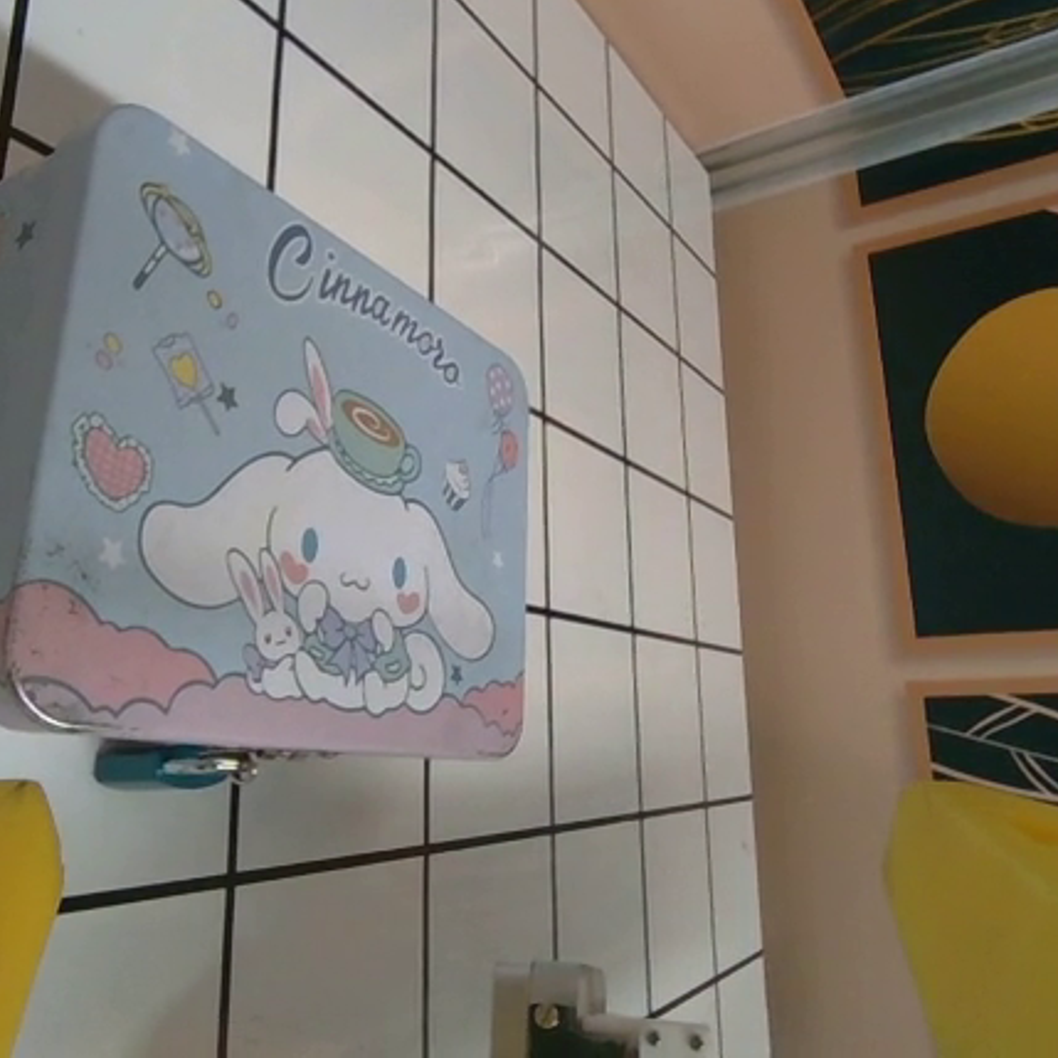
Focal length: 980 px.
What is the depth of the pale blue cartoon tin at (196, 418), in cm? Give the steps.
Actual size ≈ 12.7 cm
Edges: (166, 741), (220, 161)
Size in the image = √((220 − 166)² + (741 − 161)²) = 583 px
Depth = focal length × actual size / size in the image = 980 × 12.7 / 583 = 21.3 cm
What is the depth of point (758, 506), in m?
0.766
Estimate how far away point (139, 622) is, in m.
0.187
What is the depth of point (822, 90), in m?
0.771
